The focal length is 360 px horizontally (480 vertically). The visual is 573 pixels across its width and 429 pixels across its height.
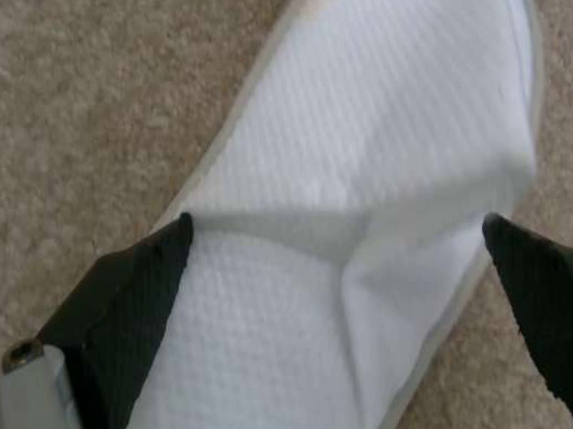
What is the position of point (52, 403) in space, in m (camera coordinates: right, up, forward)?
(-0.040, -0.025, 0.064)

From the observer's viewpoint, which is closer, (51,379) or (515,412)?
(51,379)

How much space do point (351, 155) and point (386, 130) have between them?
0.052 ft

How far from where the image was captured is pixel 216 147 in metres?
0.14

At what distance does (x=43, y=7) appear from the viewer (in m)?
0.15

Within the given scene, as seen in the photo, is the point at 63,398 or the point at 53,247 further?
the point at 53,247

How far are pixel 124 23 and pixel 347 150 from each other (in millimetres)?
99

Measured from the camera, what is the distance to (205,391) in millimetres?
120

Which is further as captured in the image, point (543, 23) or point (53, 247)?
point (543, 23)

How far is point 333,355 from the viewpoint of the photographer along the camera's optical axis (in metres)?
0.13

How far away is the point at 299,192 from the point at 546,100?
0.14 meters

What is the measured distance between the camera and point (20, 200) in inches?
4.96

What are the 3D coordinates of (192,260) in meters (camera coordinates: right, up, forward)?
(-0.034, -0.013, 0.132)

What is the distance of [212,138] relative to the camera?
5.67 inches

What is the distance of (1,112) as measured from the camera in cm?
13.4

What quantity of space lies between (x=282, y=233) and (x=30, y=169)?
0.289 ft

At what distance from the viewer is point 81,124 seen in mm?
137
